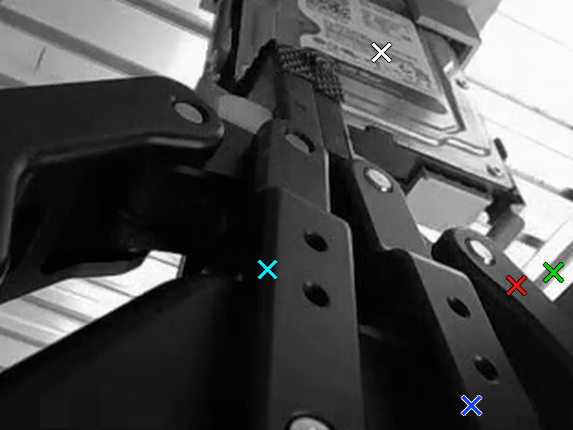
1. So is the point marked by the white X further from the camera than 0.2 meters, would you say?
yes
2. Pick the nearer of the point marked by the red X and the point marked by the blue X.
The point marked by the blue X is nearer the lens.
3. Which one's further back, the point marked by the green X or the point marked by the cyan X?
The point marked by the green X lies farther out.
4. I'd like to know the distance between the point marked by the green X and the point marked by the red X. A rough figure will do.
It comes to 0.40 meters.
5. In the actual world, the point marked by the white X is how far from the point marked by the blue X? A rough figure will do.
Roughly 0.22 meters.
